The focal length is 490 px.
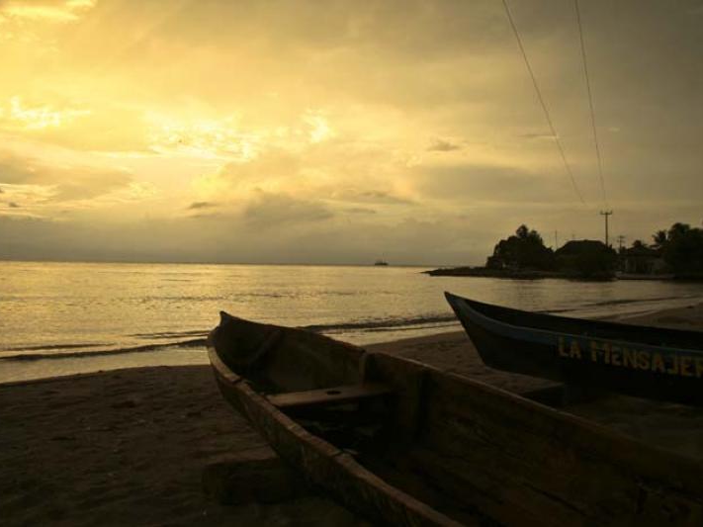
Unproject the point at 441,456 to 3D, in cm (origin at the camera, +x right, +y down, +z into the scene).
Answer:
(59, 127, 325)

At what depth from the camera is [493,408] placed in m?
2.94

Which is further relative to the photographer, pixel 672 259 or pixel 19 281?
pixel 672 259

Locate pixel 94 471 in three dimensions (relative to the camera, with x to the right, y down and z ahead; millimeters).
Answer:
(-2113, 1710, 4098)

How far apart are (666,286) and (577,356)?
181ft

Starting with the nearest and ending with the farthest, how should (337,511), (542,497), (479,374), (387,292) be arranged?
(542,497) < (337,511) < (479,374) < (387,292)

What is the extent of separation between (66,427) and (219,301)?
88.5ft

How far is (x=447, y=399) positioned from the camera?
131 inches

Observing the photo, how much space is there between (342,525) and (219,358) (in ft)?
7.92

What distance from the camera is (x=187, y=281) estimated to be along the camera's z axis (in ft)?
197

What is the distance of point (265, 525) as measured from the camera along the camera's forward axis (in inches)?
123

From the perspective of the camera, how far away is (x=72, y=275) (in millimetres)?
67080

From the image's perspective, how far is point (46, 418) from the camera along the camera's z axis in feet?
18.7

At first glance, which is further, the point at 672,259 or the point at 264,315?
the point at 672,259

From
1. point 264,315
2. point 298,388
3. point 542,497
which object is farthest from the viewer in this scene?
point 264,315

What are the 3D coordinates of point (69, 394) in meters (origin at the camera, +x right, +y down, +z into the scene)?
(-3.94, 1.83, 6.97)

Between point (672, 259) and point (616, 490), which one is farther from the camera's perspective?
point (672, 259)

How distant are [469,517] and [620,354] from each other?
268cm

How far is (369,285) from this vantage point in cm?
5757

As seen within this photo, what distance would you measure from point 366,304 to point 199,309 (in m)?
9.63

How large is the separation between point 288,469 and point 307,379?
68.4 inches

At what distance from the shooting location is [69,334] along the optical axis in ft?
51.1

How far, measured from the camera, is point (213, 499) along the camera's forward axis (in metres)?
3.51
